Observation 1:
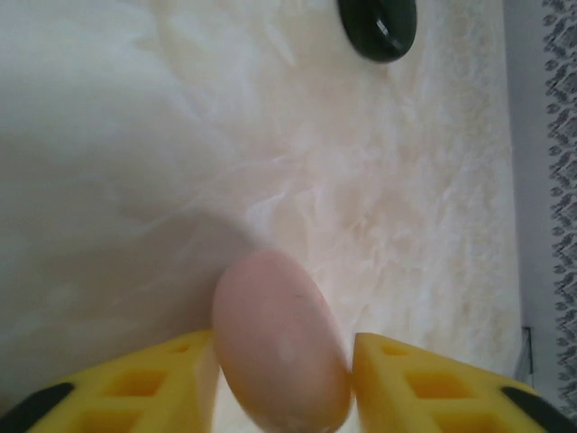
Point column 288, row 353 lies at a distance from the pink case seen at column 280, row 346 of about 0.2 centimetres.
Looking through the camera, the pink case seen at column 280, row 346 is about 7.1 centimetres away.
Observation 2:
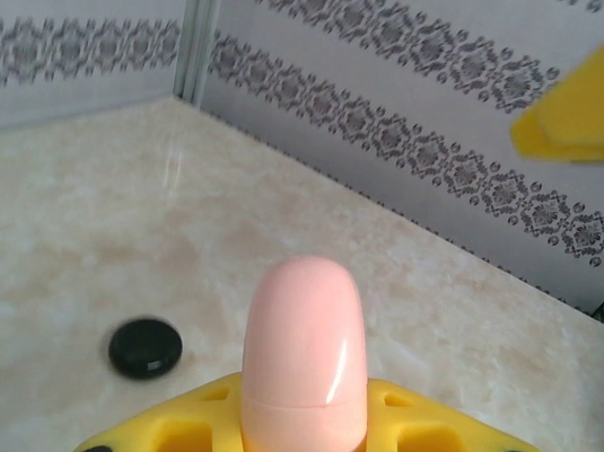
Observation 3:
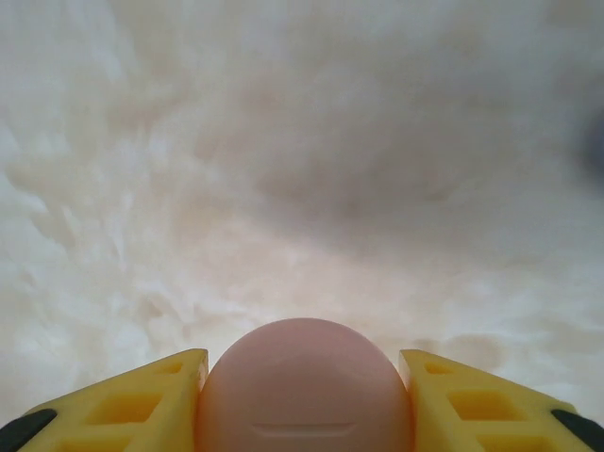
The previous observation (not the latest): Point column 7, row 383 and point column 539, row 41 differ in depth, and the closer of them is point column 7, row 383.
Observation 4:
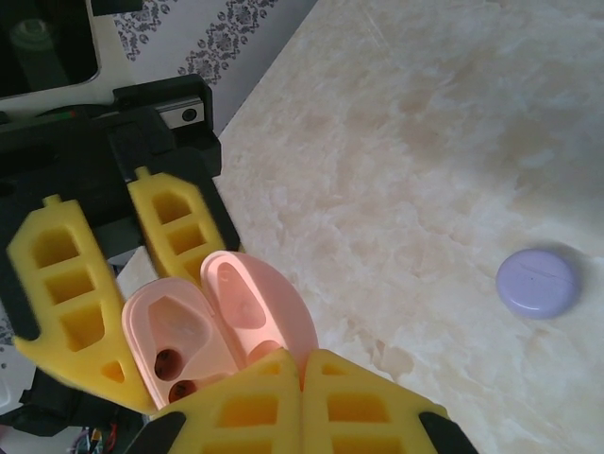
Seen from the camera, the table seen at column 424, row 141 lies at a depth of 38.1 centimetres.
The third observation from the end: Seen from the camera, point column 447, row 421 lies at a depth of 6.9 centimetres.
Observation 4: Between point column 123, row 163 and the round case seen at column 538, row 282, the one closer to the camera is point column 123, row 163.
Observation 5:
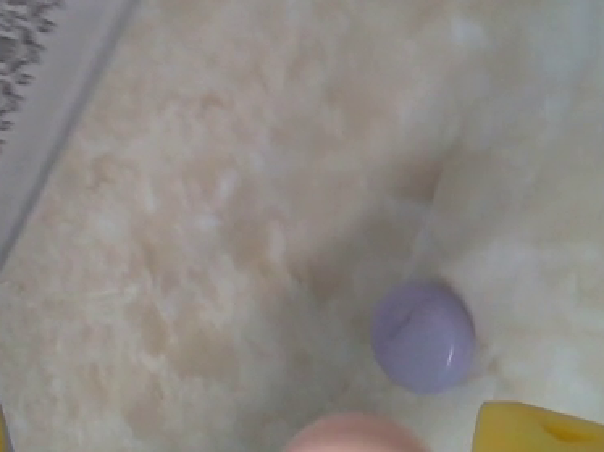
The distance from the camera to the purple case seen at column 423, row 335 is 28.7 centimetres.
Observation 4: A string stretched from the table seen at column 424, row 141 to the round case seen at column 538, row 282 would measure 18.6 centimetres.
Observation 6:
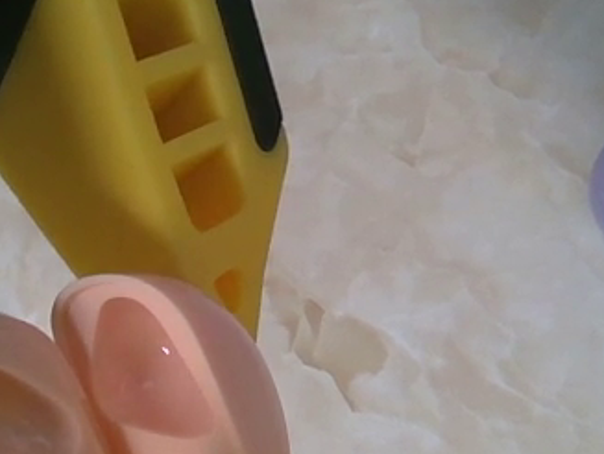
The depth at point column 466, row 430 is 24.5 centimetres.
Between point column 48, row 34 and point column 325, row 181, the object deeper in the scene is point column 325, row 181.
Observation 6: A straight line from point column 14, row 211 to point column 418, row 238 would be 21.4 centimetres long.
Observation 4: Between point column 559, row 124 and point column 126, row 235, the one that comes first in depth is point column 126, row 235.
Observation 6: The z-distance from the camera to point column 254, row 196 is 10.2 centimetres.
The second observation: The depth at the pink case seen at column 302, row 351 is 6.4 centimetres.
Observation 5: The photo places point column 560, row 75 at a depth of 25.6 centimetres.
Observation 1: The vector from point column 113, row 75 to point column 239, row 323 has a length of 6.5 centimetres.
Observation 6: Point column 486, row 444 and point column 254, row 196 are 17.1 centimetres apart.
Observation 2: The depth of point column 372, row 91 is 64.7 centimetres.
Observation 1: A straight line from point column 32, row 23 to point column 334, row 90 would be 11.2 centimetres long.
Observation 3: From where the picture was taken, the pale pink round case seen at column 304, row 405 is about 7.5 centimetres away.
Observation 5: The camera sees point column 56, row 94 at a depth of 54.9 centimetres.
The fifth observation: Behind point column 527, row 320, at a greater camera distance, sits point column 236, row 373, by 13.4 centimetres.
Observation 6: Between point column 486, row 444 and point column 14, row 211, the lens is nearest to point column 486, row 444.
